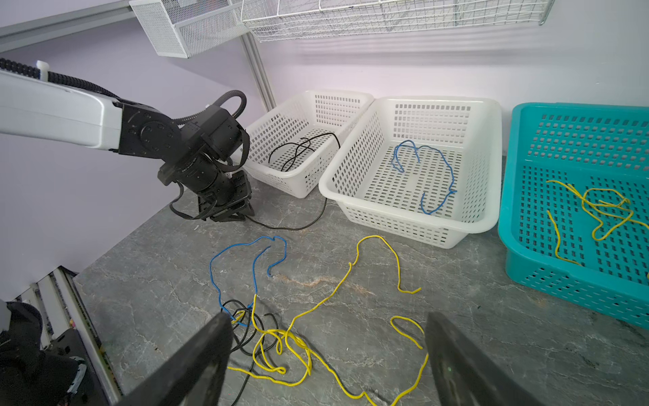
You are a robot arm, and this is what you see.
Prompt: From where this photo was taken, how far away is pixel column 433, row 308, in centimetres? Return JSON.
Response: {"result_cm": 32.6}

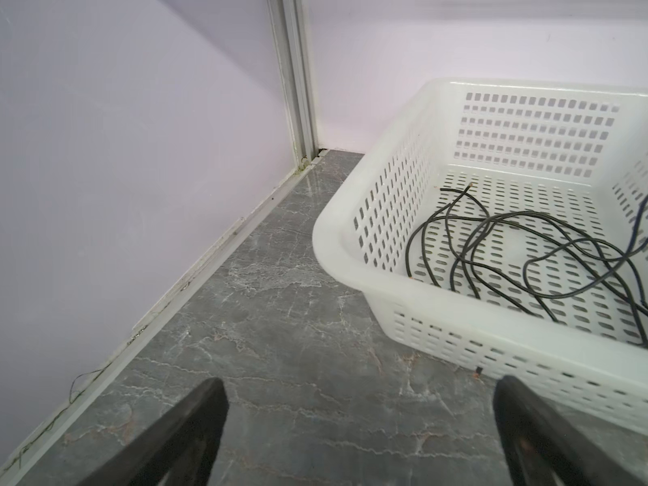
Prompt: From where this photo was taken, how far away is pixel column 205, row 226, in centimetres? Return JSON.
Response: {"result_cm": 36.3}

